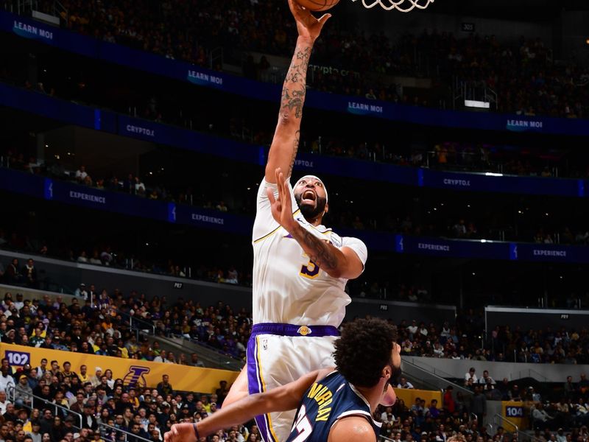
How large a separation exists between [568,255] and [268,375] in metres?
35.0

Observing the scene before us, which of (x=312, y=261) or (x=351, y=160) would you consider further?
(x=351, y=160)

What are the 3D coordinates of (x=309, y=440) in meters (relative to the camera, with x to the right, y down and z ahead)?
(0.08, 1.10, 4.65)

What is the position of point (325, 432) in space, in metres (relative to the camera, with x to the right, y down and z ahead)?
(0.16, 1.05, 4.58)

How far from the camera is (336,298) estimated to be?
5758 mm

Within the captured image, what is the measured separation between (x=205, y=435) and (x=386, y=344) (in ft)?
3.47

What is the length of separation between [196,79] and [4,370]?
18.8 metres

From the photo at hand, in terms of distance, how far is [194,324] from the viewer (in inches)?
1109

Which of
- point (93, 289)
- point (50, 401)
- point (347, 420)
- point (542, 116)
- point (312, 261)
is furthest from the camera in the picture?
point (542, 116)

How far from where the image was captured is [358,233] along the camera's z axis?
36844 mm

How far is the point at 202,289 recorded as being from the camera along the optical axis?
3328 centimetres

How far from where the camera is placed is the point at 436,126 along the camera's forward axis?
39.3 m

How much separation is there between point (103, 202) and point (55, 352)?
11185 mm

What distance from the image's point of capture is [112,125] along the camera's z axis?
32.0m

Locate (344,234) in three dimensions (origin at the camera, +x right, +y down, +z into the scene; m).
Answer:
(2.00, 0.54, 36.66)

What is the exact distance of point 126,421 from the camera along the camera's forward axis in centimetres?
1802

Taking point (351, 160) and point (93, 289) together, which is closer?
point (93, 289)

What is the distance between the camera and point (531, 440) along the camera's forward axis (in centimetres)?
2802

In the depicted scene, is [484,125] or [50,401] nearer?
[50,401]

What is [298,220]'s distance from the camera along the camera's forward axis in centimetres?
564

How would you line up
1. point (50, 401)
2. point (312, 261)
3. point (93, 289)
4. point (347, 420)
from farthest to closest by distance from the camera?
point (93, 289), point (50, 401), point (312, 261), point (347, 420)

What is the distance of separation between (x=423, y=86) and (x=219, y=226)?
509 inches

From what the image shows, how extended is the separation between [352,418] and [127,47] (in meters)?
29.8
